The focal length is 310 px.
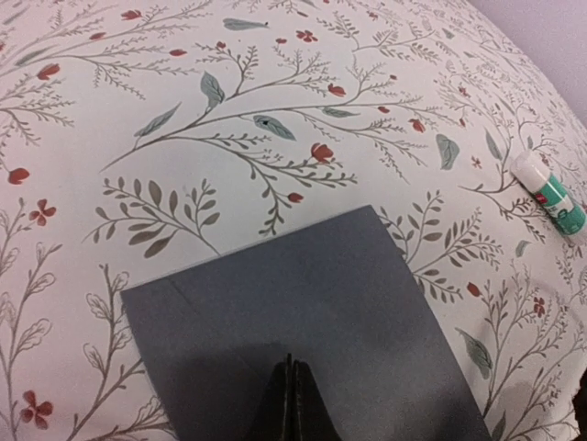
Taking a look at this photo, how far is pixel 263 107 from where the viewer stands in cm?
15.2

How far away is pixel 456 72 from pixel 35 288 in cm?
33.5

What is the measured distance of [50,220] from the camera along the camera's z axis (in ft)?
0.325

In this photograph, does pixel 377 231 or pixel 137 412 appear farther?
pixel 377 231

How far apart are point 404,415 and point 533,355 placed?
3.73 inches

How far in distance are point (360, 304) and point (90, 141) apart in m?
0.136

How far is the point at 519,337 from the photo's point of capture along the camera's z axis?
5.08 inches

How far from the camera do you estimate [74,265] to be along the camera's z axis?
0.095m

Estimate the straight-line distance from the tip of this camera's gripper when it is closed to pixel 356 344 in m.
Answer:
0.029

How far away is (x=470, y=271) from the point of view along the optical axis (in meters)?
0.139

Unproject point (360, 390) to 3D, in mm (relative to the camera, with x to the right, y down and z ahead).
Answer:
(26, 64, 101)

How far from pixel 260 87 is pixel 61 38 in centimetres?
14.4

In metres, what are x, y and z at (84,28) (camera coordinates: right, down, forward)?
(-0.139, -0.126, 0.154)

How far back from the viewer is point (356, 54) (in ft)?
0.665

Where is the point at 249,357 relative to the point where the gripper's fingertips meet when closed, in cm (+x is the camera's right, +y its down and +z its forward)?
(-1.4, -0.4, 0.3)

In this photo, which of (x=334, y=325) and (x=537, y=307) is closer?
(x=334, y=325)

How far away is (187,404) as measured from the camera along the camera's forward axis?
0.085 meters

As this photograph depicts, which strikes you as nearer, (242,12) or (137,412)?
(137,412)

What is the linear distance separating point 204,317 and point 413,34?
11.97 inches

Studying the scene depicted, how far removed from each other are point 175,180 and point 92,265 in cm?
4.8

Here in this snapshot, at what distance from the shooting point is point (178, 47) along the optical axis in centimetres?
16.1

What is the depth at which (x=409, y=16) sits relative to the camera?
282 mm

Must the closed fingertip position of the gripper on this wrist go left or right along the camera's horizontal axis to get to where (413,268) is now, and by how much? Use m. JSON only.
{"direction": "right", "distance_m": 0.054}

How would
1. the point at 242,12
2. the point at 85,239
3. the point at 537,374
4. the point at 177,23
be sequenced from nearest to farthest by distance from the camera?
the point at 85,239 → the point at 537,374 → the point at 177,23 → the point at 242,12

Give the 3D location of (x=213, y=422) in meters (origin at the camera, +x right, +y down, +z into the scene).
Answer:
(-0.025, 0.067, 0.084)

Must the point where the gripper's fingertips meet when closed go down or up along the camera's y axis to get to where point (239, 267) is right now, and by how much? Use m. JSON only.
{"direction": "up", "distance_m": 0.033}

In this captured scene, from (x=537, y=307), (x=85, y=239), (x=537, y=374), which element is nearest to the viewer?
(x=85, y=239)
